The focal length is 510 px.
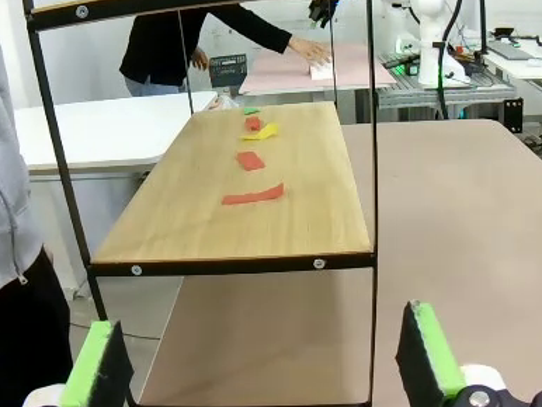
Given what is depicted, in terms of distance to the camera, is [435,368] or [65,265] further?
[65,265]

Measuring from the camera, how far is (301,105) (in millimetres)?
672

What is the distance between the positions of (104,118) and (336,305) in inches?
42.76

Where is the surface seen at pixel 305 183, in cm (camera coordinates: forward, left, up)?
(44.3, -3.0, 1.8)

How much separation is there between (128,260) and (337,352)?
0.229 metres

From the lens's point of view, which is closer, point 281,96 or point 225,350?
point 225,350

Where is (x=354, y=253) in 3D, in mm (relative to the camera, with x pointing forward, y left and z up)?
(334, -56, -33)

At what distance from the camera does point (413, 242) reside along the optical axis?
2.090ft

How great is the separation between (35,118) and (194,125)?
112.7 cm

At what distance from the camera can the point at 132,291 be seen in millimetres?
2028

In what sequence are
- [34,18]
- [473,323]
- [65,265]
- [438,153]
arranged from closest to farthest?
[34,18], [473,323], [438,153], [65,265]

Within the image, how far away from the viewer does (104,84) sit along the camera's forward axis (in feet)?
7.768

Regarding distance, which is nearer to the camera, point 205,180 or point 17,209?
point 205,180

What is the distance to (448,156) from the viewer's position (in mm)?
880

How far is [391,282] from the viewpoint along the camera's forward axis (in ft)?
1.859

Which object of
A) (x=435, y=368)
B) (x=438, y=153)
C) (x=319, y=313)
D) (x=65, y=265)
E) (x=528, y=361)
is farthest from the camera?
(x=65, y=265)

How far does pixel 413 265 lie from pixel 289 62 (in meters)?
1.846

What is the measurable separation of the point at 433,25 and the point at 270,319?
5.492ft

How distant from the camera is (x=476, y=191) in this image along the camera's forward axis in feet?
2.454

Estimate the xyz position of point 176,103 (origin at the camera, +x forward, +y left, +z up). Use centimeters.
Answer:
(145.9, 27.8, 29.7)

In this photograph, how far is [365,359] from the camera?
0.458 metres

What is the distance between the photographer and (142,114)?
54.37 inches

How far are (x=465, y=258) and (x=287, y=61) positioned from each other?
1.899 metres
